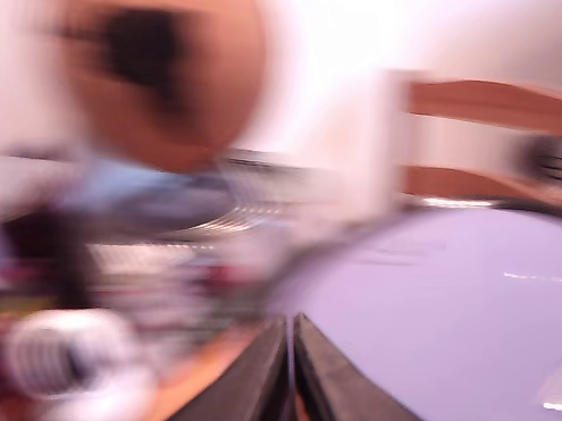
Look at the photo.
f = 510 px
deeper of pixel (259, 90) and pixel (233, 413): Pixel (259, 90)
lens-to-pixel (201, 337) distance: 54cm
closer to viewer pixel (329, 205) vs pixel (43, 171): Pixel (43, 171)
